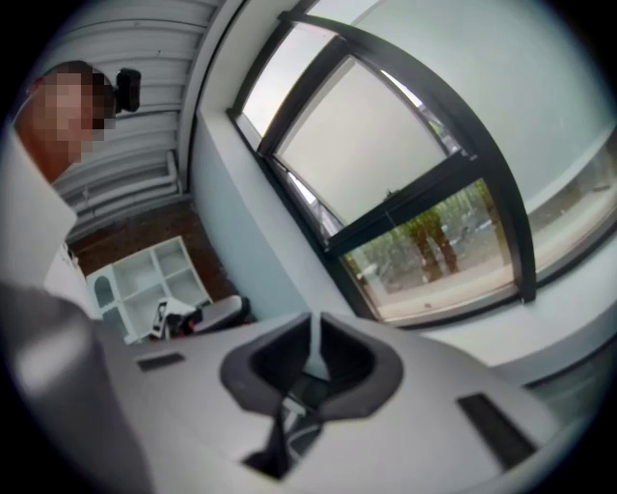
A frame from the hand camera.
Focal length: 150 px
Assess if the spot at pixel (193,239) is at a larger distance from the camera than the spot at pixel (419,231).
Yes
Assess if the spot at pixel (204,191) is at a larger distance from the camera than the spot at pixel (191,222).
No
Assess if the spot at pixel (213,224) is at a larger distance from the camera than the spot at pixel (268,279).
Yes
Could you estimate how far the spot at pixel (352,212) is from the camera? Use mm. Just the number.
1024
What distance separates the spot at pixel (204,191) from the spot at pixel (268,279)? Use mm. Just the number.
1056
